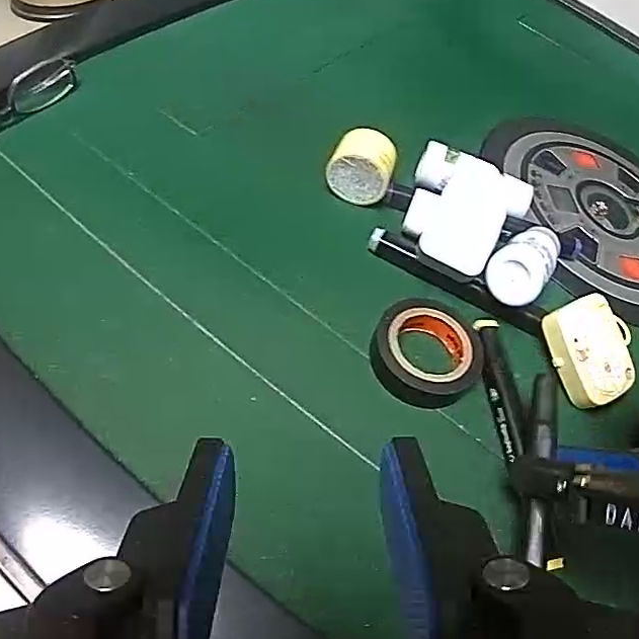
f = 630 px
After the wrist spins the camera 360 degrees about its viewing axis, where does the black tape roll appear, right or left?
a. left b. right
b. right
To drag the black tape roll toward the centre of the photo, which way should it be pulled, right or left?
a. right b. left
b. left
A robot computes the horizontal offset from the round grey dial to the yellow-lidded jar in image pixels, with x increasing rightward. Is that offset positive or negative?
a. negative b. positive
a. negative
If the round grey dial must leave the photo by the nearest side, which way does it travel, left or right?
a. right b. left
a. right
Which image half, right or left, should the arm drop a lid in so it is on the other side from the yellow tin at (586, 350)?
a. right b. left
b. left
